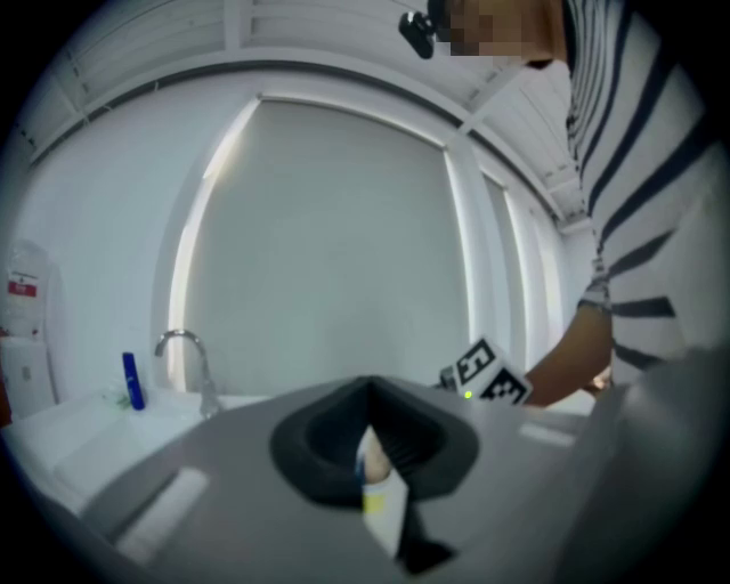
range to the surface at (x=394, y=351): 31 in
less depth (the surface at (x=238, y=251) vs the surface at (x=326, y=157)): The surface at (x=238, y=251)
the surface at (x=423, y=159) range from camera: 43 in
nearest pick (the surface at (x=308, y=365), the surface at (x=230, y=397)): The surface at (x=230, y=397)
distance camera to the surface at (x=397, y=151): 40 in
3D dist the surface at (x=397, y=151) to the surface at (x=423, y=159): 9 in
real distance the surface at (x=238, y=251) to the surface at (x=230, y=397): 22 in
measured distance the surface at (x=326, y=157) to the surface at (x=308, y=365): 42 in
